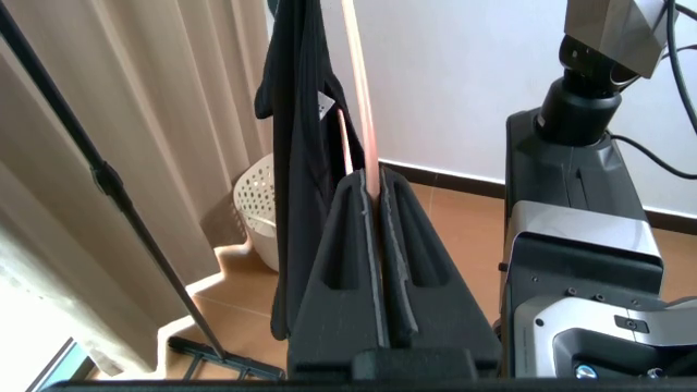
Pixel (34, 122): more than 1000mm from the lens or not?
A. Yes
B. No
B
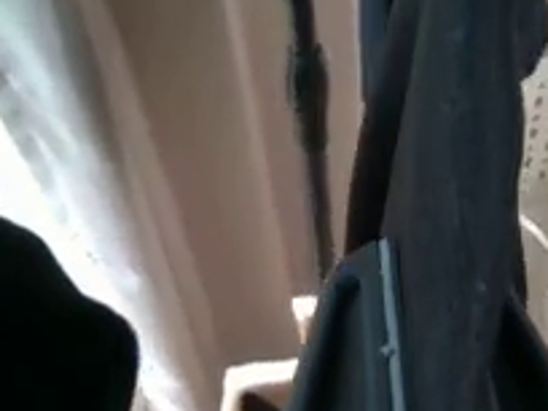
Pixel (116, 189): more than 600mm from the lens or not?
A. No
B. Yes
B
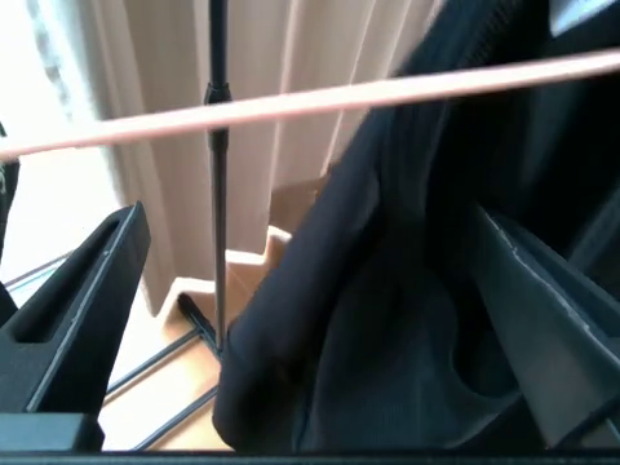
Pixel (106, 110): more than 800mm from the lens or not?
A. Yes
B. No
B
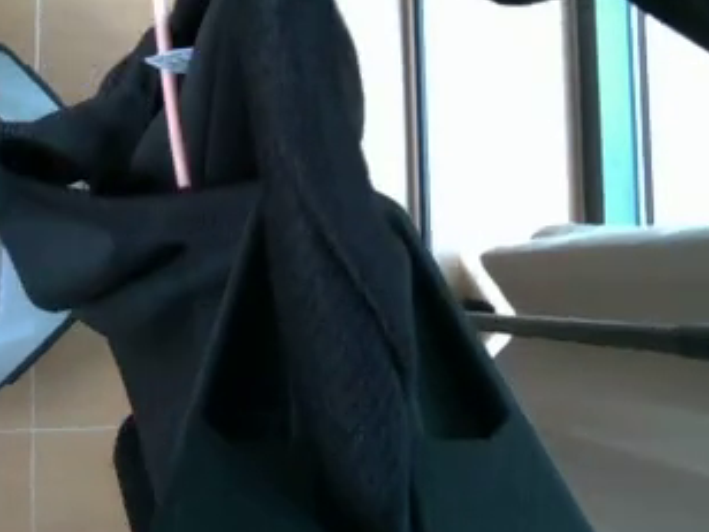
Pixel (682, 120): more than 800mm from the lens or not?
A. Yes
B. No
A
